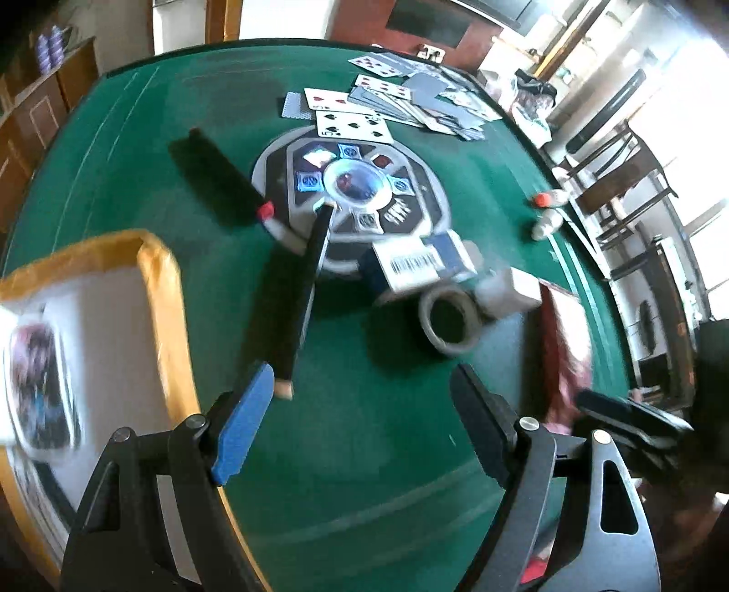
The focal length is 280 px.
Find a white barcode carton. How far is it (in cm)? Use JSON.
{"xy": [398, 268], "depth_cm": 18.0}
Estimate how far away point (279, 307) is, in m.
0.18
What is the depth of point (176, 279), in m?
0.15
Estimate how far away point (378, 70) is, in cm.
35.9
